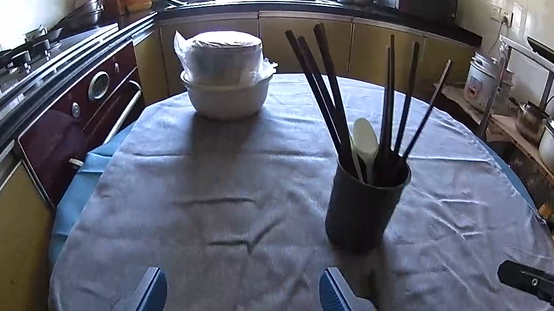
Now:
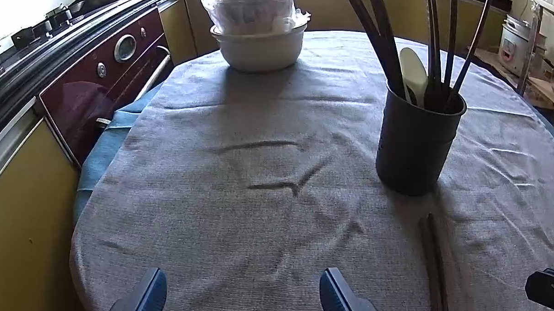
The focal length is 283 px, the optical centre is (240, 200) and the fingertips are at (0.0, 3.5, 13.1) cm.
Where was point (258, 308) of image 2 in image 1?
out of view
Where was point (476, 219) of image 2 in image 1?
[417, 271]
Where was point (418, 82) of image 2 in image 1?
[369, 151]
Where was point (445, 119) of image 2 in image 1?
[388, 192]
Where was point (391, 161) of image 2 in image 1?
[338, 224]
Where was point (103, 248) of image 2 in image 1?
[81, 293]
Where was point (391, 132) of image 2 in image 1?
[339, 198]
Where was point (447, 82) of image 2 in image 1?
[396, 151]
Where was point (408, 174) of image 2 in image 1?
[352, 235]
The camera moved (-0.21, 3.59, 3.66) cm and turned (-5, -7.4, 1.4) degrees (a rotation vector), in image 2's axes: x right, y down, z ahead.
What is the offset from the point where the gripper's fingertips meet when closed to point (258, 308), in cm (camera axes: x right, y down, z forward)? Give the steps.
In image 1: out of view, so can't triangulate
Depth ≈ 21.0 cm
Right of the camera ≈ 1.4 cm
Down from the camera ≈ 8.5 cm
From the fingertips = (right, down, depth) - fingertips = (1.4, 8.5, 21.0) - (0.0, 3.5, 13.1) = (1.4, 5.0, 7.9) cm
Would the fingertips close on that exact spot? no
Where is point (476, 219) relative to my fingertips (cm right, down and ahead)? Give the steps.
In image 1: (417, 271)
Lens distortion: too large to triangulate
Depth ≈ 21.9 cm
Right of the camera ≈ 24.8 cm
Down from the camera ≈ 2.0 cm
From the fingertips = (right, down, depth) - fingertips = (24.8, 2.0, 21.9) - (0.0, 3.5, 13.1) = (24.8, -1.5, 8.8) cm
Would the fingertips close on that exact spot? no
